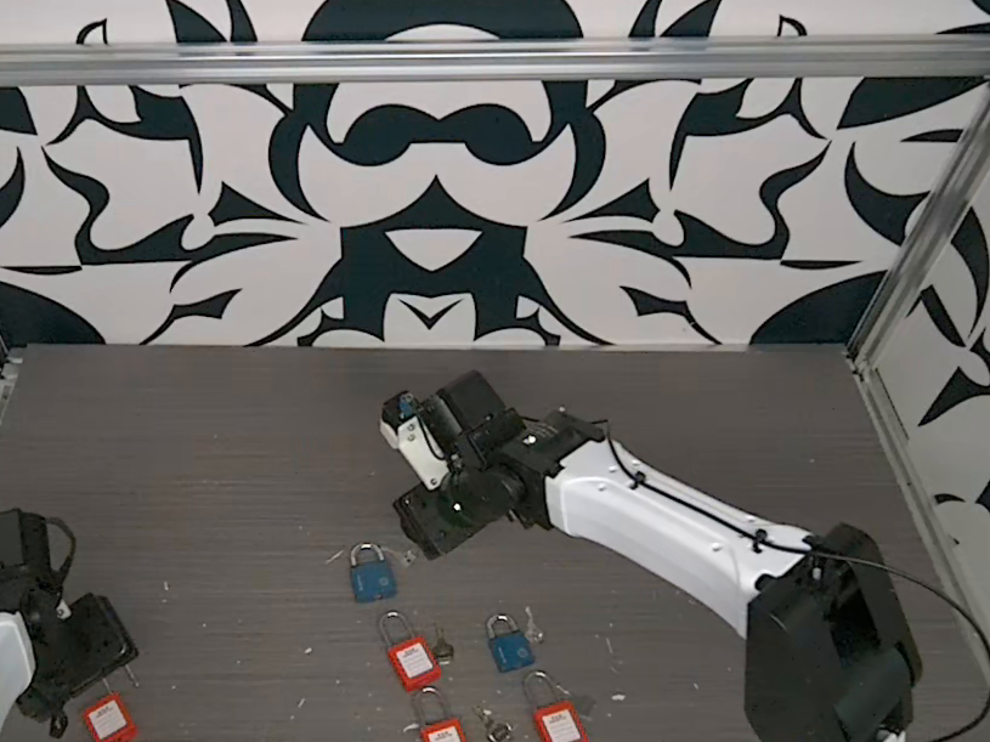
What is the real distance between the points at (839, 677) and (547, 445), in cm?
25.0
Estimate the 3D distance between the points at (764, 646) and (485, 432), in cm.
28.5
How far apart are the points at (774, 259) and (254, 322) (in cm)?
69.1
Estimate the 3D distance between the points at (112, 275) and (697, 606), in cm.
88.3
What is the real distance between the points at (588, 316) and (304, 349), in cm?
39.3
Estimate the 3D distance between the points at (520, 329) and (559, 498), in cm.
64.6
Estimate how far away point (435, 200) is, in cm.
111.7
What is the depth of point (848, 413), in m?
1.20
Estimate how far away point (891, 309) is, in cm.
120.7
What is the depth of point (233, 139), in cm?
105.0
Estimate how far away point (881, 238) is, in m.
1.17
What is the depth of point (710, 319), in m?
1.26
